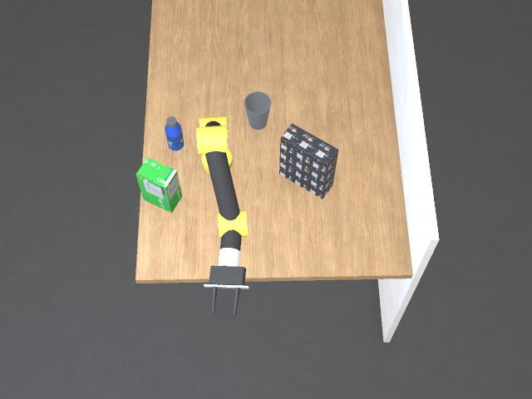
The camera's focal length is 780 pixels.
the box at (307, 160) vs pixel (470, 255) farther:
pixel (470, 255)
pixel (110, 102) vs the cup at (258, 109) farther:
pixel (110, 102)
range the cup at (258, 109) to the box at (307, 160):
0.3 metres
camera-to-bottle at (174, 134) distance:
2.3 metres
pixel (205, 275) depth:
2.2 metres
